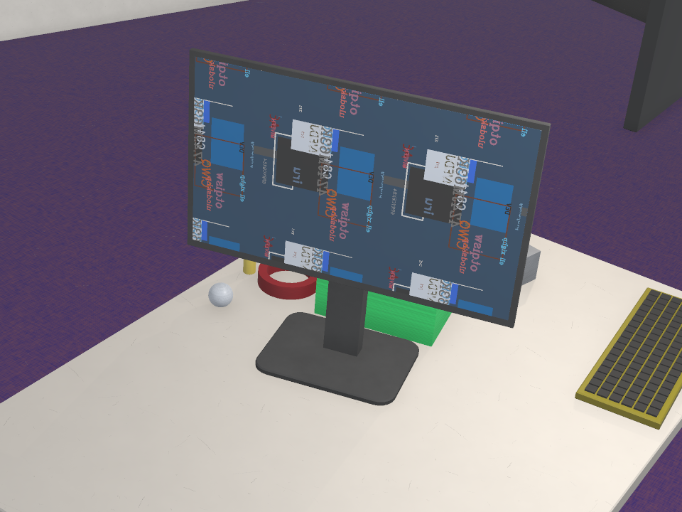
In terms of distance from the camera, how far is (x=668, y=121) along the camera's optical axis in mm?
4722

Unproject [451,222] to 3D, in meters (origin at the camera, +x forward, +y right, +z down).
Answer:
(1.638, 0.152, -0.046)

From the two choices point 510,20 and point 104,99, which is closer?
point 104,99

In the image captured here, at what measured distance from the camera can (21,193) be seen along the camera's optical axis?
382.9 centimetres

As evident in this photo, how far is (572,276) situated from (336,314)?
20.02 inches

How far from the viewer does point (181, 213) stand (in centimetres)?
379.7

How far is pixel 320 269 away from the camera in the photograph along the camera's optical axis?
1751 mm

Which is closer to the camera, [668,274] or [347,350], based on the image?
[347,350]

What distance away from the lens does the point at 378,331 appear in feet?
6.22

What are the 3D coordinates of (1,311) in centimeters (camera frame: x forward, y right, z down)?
(325.9, -92.7, 15.2)

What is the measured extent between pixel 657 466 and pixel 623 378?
3.934 feet

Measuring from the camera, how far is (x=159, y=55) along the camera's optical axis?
4911 mm

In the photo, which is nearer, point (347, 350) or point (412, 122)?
point (412, 122)

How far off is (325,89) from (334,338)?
40.6cm

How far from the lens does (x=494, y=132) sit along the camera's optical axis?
61.17 inches

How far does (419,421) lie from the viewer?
67.31 inches

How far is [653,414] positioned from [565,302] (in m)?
0.32
